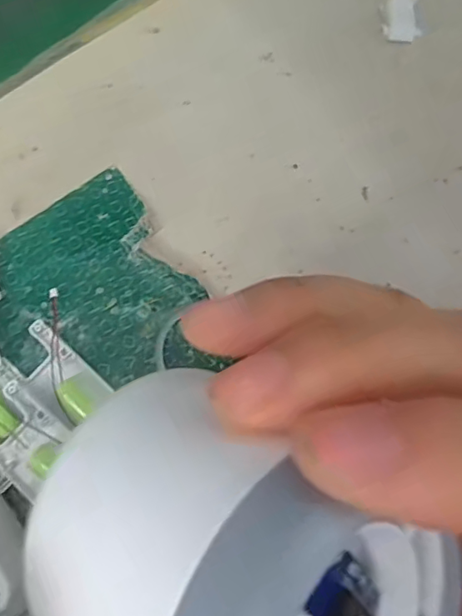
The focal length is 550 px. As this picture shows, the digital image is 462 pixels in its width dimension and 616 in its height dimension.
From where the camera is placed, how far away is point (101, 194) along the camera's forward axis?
0.35 metres

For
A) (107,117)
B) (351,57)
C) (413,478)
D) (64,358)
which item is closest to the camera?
(413,478)

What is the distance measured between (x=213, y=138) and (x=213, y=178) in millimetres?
30

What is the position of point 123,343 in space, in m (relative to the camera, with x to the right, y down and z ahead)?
(-0.067, 0.020, 0.340)

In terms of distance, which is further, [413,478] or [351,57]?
[351,57]

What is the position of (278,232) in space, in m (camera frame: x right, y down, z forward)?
(0.031, -0.052, 0.366)

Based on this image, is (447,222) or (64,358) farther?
(447,222)

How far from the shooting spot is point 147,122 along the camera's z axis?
364 mm

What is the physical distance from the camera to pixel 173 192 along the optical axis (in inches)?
14.12

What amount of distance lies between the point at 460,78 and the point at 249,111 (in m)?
0.16

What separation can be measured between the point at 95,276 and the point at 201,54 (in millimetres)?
182

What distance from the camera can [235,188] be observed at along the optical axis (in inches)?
14.38

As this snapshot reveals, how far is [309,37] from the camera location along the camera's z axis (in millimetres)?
399

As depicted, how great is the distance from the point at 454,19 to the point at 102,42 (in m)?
0.27

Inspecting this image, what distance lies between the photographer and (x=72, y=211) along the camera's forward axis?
349 mm

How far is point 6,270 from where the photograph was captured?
337 millimetres

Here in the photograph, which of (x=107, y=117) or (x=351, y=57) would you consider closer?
(x=107, y=117)

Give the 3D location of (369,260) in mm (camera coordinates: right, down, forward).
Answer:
(89, -33, 367)

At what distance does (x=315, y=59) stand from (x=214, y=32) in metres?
0.08

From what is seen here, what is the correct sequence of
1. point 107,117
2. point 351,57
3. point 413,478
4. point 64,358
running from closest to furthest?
point 413,478 → point 64,358 → point 107,117 → point 351,57

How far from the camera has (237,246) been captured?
0.36 metres

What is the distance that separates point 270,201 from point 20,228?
0.17 meters

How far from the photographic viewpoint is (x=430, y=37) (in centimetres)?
40.6
